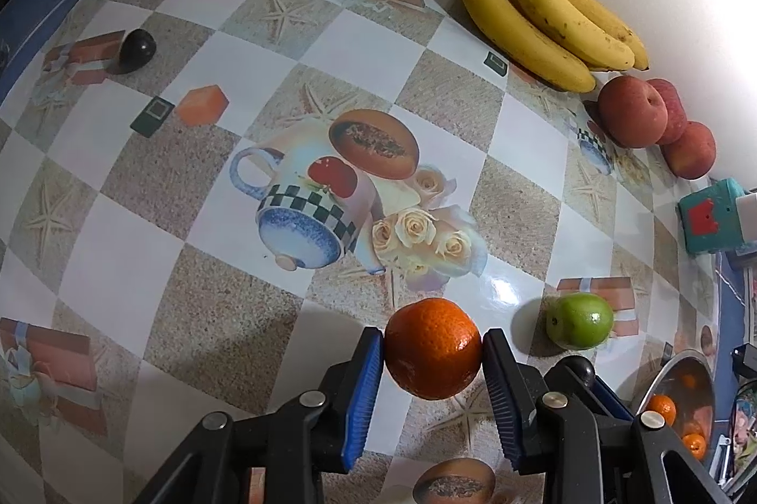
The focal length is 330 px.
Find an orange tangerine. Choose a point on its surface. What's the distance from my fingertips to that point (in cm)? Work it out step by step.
Where the fingertips would meet: pixel (428, 335), depth ≈ 13.1 cm
Orange tangerine: pixel (433, 348), depth ≈ 10.8 cm
Forward = object depth - fingertip depth = 10.8 - 13.1 = -2.3 cm
Right of the fingertips ≈ 0.2 cm
Down from the fingertips ≈ -0.2 cm
Total distance = √(forward² + right² + down²) = √((-2.3)² + 0.2² + (-0.2)²) = 2.3 cm
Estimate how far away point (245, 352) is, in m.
0.131
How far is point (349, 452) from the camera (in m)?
0.065
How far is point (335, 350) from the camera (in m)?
0.149
